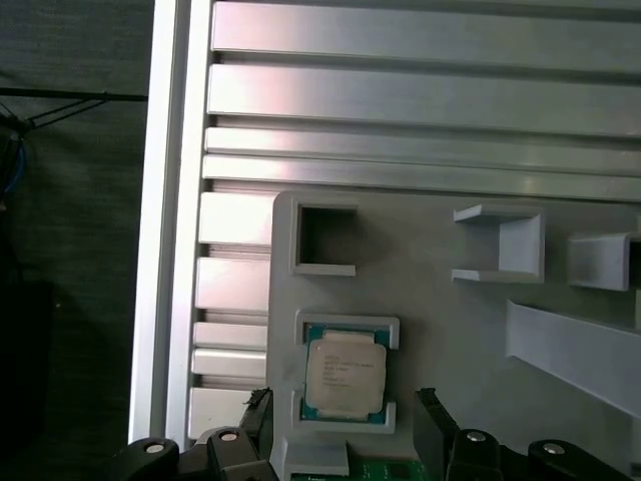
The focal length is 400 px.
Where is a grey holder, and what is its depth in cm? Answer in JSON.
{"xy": [519, 224], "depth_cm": 21.2}
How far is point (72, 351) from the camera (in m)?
1.077
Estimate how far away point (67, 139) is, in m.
1.104
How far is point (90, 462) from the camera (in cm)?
107.3
